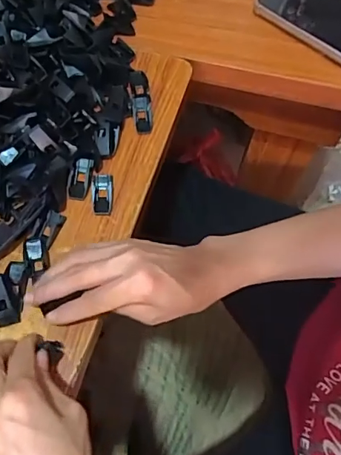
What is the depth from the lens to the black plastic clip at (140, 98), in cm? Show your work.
Edge pixels: (137, 70), (142, 134)
Physical size parallel to the image plane ≈ 6.6 cm
Size in pixels = √((142 − 137)² + (134 − 70)²) = 64 px
Focal length ≈ 460 px
Depth = focal length × physical size ÷ size in pixels = 460 × 6.6 ÷ 64 = 47.4 cm
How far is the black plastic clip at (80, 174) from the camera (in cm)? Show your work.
Edge pixels: (86, 153), (75, 200)
Physical size parallel to the image plane ≈ 4.6 cm
Size in pixels = √((86 − 75)² + (200 − 153)²) = 48 px
Depth = focal length × physical size ÷ size in pixels = 460 × 4.6 ÷ 48 = 44.1 cm
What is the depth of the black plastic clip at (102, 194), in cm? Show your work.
Edge pixels: (102, 173), (102, 215)
Physical size parallel to the image plane ≈ 3.8 cm
Size in pixels = 215 − 173 = 42 px
Depth = focal length × physical size ÷ size in pixels = 460 × 3.8 ÷ 42 = 41.6 cm
